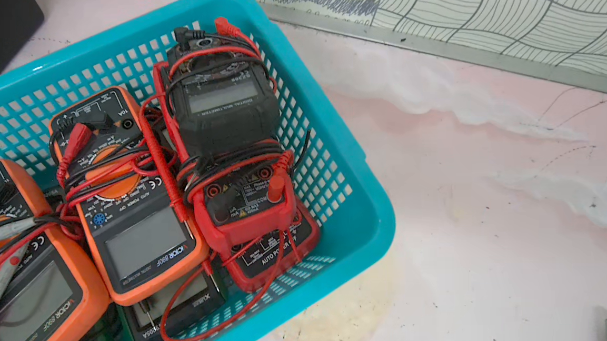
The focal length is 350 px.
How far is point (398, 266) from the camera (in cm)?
34.1
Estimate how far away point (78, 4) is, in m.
0.454
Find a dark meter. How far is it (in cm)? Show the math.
Pixel: (221, 96)
Endpoints: (169, 100), (265, 71)
Apparent span = sqrt((265 - 169)^2 + (100 - 71)^2) = 100 px
True span: about 7.0 cm
Depth = focal length * true span / apparent span = 350 * 7.0 / 100 = 24.5 cm
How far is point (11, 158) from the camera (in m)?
0.329
